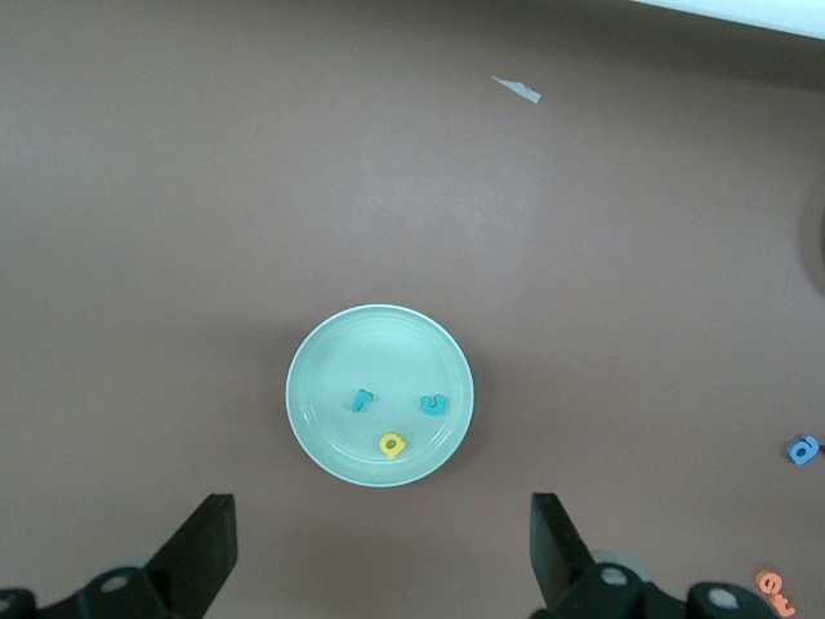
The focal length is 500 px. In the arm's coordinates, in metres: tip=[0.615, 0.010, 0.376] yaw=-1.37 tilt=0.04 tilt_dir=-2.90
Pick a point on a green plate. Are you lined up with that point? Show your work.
Green plate: pixel (388, 351)
Where the gripper would land: (406, 327)
Gap right in the image ≈ -0.020 m
Gap up in the image ≈ -0.027 m
Image right, in the arm's axes = (cos(yaw), sin(yaw)) = (cos(-1.37), sin(-1.37)) = (0.199, -0.980)
Image up, in the arm's axes = (-sin(yaw), cos(yaw)) = (0.980, 0.199)
Move = gap right × image right + gap up × image up = -0.020 × (0.199, -0.980) + (-0.027) × (0.980, 0.199) = (-0.030, 0.014) m
Target = tip + move = (0.615, 0.010) + (-0.030, 0.014) = (0.585, 0.024) m
Length of the move = √((-0.030)² + 0.014²) = 0.033 m
Lined up (within 0.02 m)? 0.033 ≥ 0.02, so no
